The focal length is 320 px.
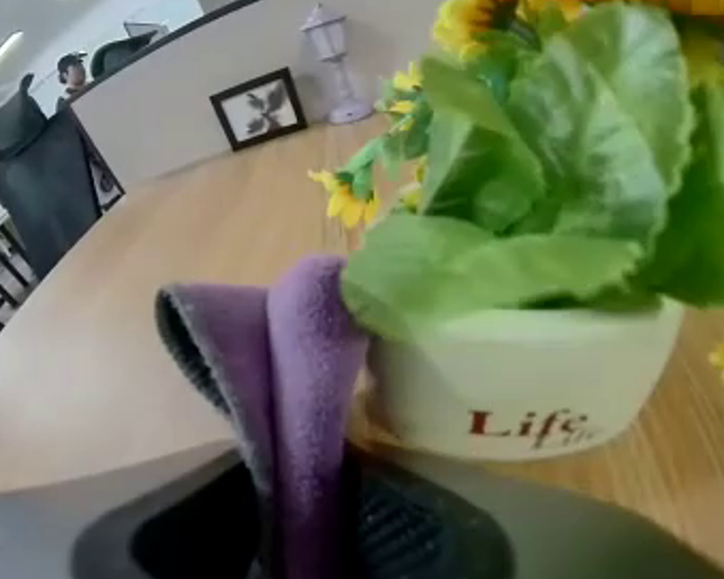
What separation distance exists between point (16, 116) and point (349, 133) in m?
0.923

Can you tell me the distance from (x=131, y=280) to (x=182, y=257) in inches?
2.58

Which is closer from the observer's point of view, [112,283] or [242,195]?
[112,283]

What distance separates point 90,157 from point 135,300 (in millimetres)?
671

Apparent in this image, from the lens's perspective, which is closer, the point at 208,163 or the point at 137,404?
the point at 137,404

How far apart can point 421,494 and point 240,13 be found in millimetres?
639

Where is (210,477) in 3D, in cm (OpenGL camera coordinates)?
(-3.7, -4.9, -7.0)

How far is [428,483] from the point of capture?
79mm

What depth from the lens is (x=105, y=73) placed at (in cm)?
42.2

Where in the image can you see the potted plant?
[530, 355]

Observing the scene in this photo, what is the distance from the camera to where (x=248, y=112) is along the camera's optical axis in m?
0.499

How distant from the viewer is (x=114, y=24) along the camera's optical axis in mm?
2782

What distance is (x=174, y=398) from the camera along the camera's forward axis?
0.170 metres

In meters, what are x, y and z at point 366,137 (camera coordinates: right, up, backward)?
(0.011, 0.207, -0.419)

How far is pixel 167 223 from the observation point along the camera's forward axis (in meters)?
0.372

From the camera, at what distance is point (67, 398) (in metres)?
0.180

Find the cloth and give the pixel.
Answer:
[278,355]

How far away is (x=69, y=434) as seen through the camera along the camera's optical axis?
0.155m

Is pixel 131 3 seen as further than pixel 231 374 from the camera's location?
Yes
